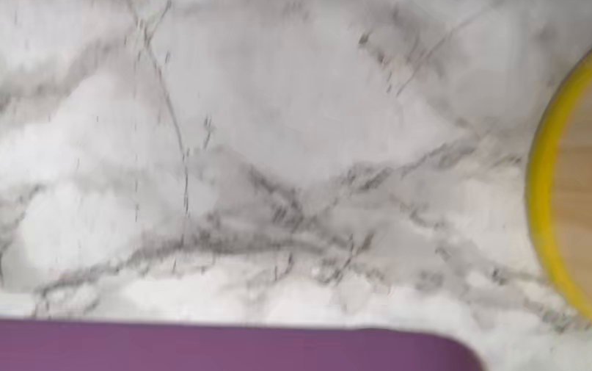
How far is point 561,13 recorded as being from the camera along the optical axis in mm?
291

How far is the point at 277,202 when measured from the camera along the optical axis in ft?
0.865

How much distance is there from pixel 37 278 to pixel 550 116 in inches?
10.84

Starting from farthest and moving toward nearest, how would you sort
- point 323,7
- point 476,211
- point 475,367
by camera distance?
1. point 476,211
2. point 323,7
3. point 475,367

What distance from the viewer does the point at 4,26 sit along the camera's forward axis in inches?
8.84

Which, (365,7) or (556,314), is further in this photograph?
(556,314)

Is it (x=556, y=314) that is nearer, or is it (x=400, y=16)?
(x=400, y=16)

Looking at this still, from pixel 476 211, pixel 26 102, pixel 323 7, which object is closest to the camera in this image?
pixel 26 102

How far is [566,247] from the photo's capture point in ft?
0.899

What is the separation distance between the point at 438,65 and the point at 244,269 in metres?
0.139

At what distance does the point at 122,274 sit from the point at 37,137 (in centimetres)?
8.1

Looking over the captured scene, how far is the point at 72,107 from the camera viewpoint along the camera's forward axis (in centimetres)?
23.5

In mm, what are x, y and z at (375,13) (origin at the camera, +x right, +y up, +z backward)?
(35, 80, -269)

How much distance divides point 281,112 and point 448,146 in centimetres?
8.9

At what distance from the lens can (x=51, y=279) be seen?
23.8 centimetres

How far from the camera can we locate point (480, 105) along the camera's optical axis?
28.5cm

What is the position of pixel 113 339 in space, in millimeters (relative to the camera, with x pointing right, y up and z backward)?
(-19, -15, -48)

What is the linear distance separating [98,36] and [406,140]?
0.544 ft

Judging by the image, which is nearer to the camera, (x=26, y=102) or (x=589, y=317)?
(x=26, y=102)

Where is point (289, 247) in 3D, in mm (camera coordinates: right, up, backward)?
(-7, -31, -267)

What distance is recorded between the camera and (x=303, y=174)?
0.266m

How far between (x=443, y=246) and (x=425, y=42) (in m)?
0.099

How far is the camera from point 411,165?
0.915 feet
